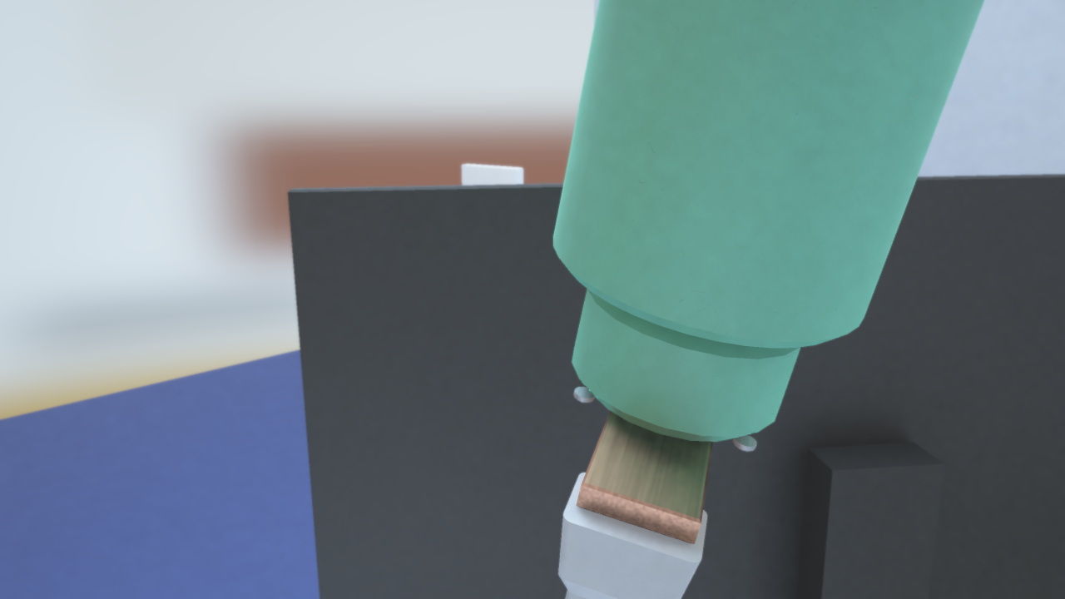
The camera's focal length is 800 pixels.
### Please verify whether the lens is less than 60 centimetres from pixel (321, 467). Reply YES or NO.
YES

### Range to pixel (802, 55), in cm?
13

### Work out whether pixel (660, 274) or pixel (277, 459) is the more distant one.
pixel (277, 459)

